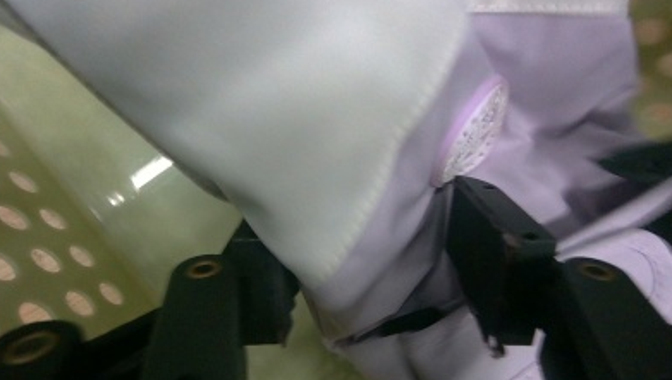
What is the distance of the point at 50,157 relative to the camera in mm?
140

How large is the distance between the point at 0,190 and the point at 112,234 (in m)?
0.035

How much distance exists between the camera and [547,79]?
8.6cm

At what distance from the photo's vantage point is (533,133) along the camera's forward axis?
9.2cm

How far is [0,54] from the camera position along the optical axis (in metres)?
0.143

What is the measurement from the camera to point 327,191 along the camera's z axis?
0.065 metres

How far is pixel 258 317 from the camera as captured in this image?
0.066 meters

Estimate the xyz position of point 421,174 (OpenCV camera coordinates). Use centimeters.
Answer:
(1.7, -0.3, 7.5)

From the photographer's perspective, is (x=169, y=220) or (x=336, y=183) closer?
(x=336, y=183)

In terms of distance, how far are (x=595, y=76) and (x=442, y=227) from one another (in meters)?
0.051

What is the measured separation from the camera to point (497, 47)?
0.085 m

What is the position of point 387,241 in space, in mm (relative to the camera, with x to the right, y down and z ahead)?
(10, 10, 72)

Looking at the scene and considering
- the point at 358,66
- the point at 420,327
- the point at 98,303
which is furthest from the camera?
the point at 98,303

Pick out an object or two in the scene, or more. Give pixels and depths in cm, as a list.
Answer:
- white glove (262,109): 5.8 cm

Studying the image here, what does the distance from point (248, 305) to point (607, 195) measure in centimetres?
8.6

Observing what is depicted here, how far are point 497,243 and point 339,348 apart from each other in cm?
4.2

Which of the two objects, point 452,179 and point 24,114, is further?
point 24,114

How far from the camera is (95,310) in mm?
120
